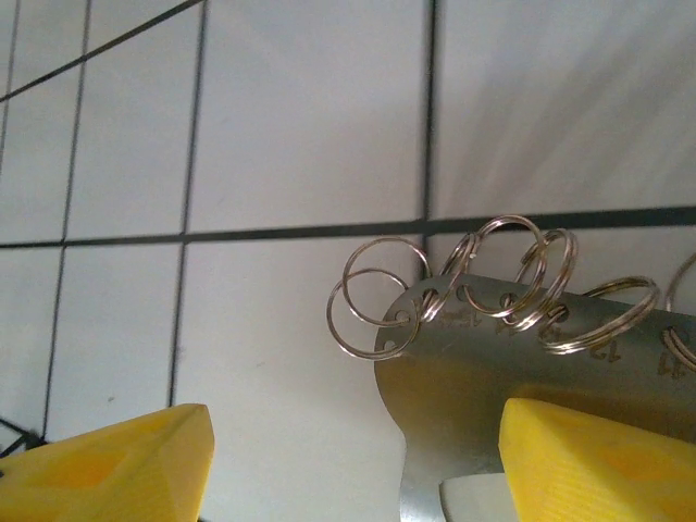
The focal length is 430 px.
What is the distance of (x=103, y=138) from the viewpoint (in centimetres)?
20.8

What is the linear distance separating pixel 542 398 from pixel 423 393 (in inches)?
1.07

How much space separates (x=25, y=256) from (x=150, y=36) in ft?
0.482

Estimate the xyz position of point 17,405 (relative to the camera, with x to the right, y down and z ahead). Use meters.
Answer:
(-0.180, 0.076, 0.232)

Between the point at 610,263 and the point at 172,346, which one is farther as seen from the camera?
the point at 172,346

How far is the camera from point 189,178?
0.168 m

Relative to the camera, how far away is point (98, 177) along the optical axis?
20.7 centimetres

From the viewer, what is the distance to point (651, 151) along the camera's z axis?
86 mm

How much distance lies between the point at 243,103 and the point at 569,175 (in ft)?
0.369

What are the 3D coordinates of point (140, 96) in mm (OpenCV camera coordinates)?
(-94, -77, 193)

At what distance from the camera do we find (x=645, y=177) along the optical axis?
8.6cm

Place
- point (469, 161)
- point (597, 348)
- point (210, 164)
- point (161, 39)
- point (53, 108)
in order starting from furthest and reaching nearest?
point (53, 108) → point (161, 39) → point (210, 164) → point (469, 161) → point (597, 348)

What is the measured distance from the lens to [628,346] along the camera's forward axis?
83 mm

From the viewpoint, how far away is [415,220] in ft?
0.372

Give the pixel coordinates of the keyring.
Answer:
(489, 371)

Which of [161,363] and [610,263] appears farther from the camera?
[161,363]

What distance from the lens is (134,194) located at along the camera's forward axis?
0.188 m

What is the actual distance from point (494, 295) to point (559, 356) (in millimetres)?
19
